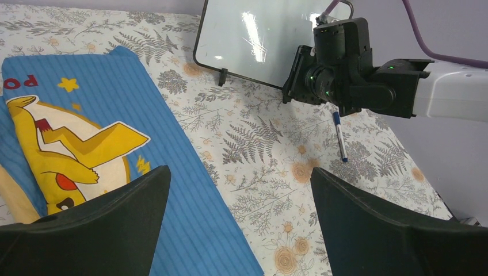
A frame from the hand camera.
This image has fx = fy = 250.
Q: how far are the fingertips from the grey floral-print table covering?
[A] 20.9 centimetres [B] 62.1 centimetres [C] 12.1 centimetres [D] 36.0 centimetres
D
